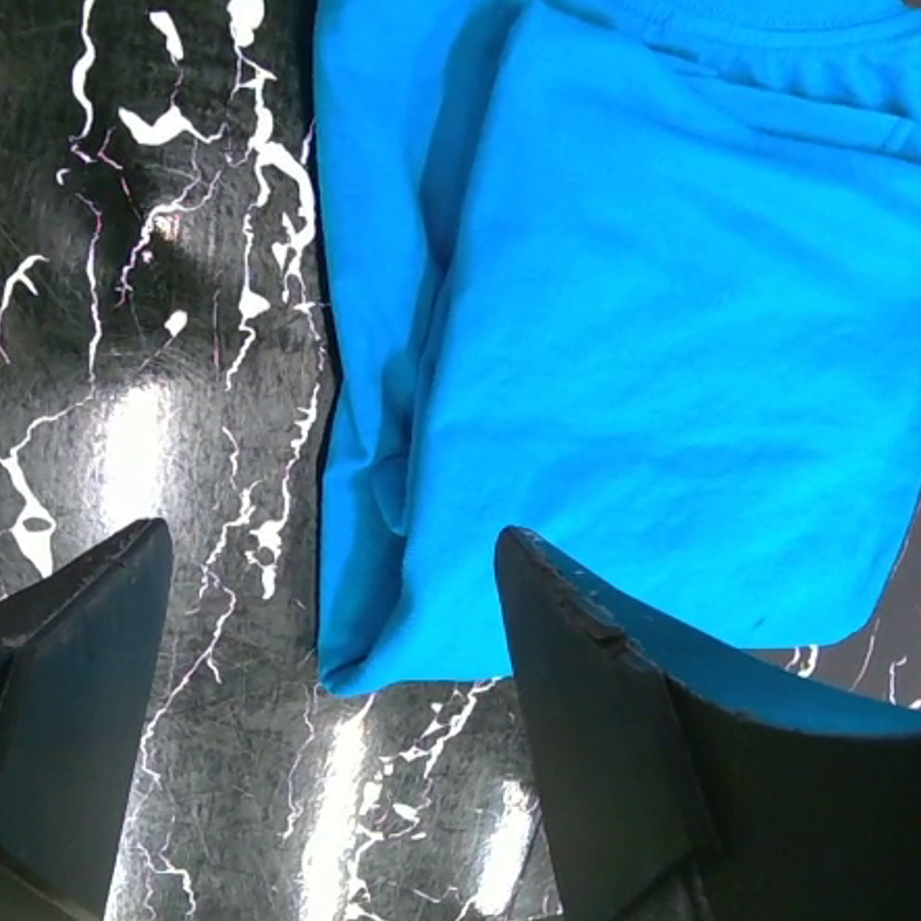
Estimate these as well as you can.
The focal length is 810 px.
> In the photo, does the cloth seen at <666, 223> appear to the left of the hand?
No
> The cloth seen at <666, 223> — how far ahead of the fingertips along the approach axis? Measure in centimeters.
10.8 centimeters
